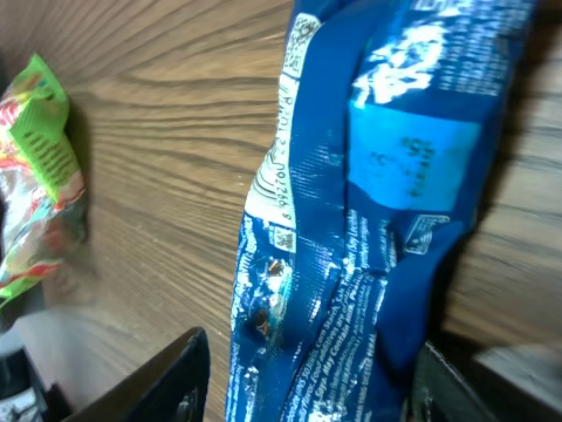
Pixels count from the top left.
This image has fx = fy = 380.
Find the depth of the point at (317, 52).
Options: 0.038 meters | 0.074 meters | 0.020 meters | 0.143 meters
0.074 meters
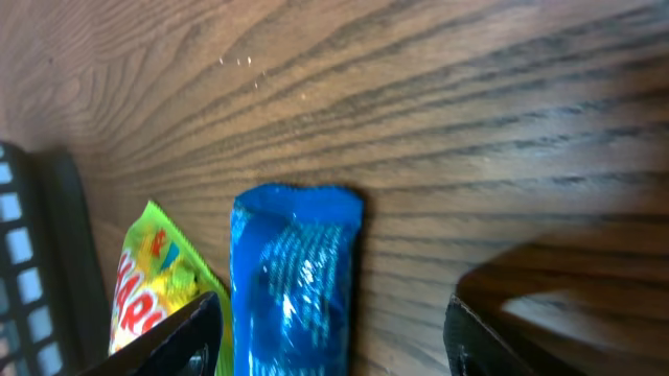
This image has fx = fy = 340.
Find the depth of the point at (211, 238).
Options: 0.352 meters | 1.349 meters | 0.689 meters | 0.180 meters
0.180 meters
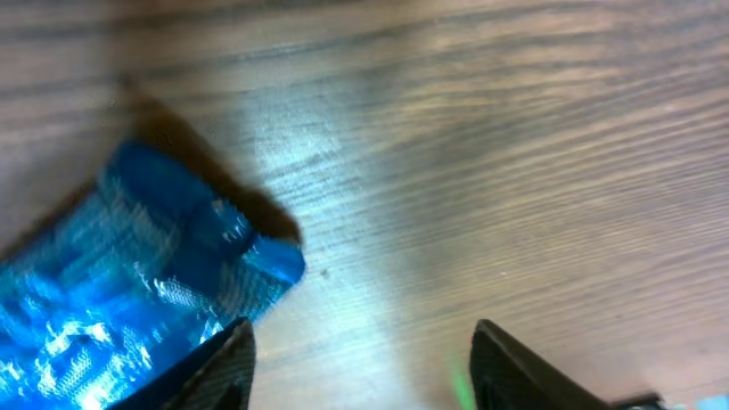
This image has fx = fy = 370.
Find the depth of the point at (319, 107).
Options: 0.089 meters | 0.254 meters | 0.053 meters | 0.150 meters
0.089 meters
